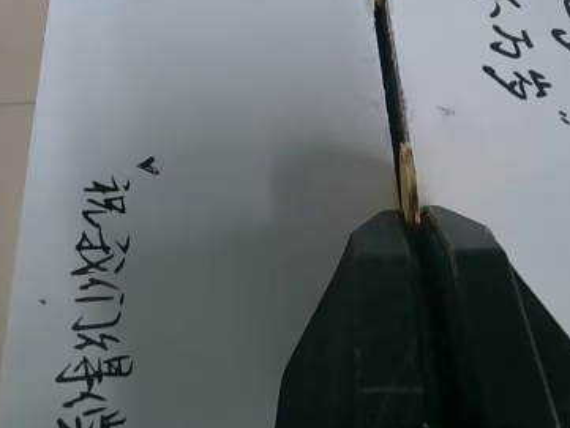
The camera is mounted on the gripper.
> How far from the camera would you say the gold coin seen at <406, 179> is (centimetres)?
It's roughly 10.1 cm from the lens.
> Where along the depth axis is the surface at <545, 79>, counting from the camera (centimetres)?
The depth is 13.1 cm.
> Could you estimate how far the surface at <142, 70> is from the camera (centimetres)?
The camera is 12.2 cm from the surface at <142, 70>.
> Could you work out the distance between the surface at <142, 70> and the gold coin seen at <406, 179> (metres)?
About 0.056 m.
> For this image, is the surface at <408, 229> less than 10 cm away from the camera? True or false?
true
